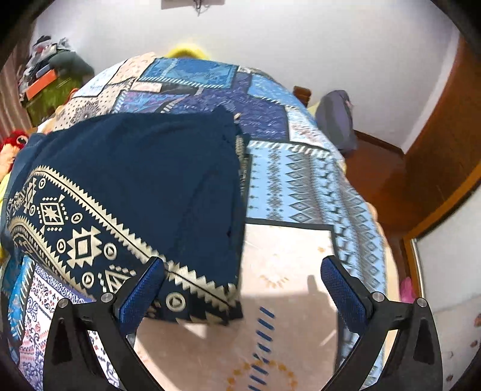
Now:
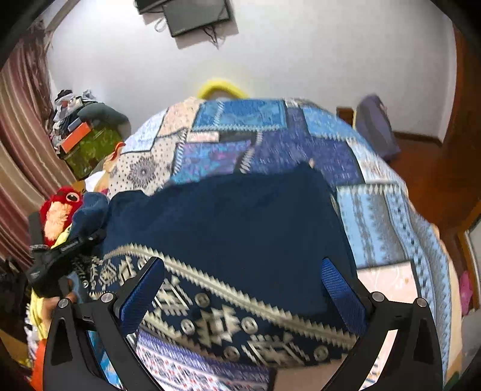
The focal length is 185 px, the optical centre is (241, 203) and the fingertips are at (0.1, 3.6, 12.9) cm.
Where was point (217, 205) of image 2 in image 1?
[119, 132]
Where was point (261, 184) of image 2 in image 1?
[167, 119]
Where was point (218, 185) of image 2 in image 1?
[128, 117]
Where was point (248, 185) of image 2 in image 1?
[154, 119]
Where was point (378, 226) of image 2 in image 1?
[294, 184]
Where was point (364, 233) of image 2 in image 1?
[274, 187]
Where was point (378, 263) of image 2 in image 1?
[283, 220]
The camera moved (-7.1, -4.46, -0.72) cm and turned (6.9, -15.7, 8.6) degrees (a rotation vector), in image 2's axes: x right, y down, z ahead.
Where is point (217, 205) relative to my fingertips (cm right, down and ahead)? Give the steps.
In image 1: (119, 132)
Lens distortion: too large to triangulate
Depth by eye ≈ 22.0 cm
Right of the camera = (x - centre x) × depth / focal length = (217 - 241) × 22.0 / 185 = -2.9 cm
Down from the camera = (y - centre y) × depth / focal length = (205 - 203) × 22.0 / 185 = 0.2 cm
Offset = (right, down, depth) - fingertips = (-2.9, 0.2, 22.0) - (0.1, 3.6, 12.9) = (-3.0, -3.4, 9.1) cm
Between the fingers? no
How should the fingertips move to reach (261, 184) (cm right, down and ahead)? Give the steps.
In image 1: (167, 119)
Lens distortion: too large to triangulate
Depth by eye ≈ 23.9 cm
Right of the camera = (x - centre x) × depth / focal length = (261 - 241) × 23.9 / 185 = 2.6 cm
Down from the camera = (y - centre y) × depth / focal length = (184 - 203) × 23.9 / 185 = -2.5 cm
Offset = (right, down, depth) - fingertips = (2.6, -2.5, 23.9) - (0.1, 3.6, 12.9) = (2.5, -6.1, 11.0) cm
Between the fingers? no
